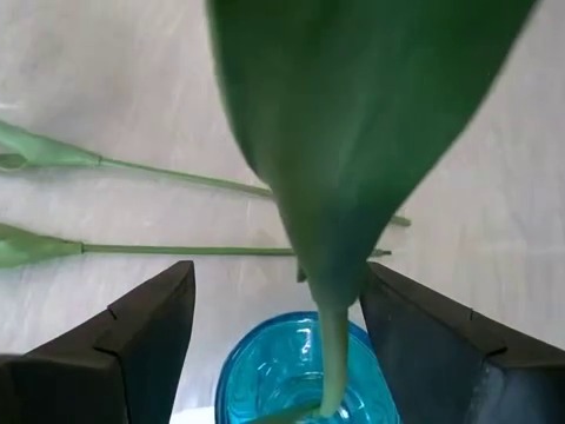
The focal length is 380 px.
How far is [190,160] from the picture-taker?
23.8cm

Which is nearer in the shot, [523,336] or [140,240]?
[523,336]

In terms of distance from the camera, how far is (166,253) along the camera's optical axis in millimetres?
224

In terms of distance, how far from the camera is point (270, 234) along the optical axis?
230 millimetres

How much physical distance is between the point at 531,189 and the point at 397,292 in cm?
20.0

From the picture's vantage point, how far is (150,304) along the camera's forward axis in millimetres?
73

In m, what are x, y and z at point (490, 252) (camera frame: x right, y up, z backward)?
(0.120, -0.024, -0.232)

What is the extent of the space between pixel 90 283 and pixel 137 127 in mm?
103

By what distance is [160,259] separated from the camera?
0.733ft

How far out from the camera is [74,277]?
0.219m

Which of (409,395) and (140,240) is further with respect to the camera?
(140,240)

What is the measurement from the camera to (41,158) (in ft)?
0.767

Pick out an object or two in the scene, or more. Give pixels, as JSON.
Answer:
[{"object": "blue glass vase", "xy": [303, 371]}, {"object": "broad green leaf", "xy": [363, 130]}]

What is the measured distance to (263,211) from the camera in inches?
9.15

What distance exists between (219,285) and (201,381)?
54mm

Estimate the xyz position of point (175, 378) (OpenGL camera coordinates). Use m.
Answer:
(-0.024, -0.038, -0.085)

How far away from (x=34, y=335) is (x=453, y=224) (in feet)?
0.841

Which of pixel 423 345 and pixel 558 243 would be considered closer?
pixel 423 345
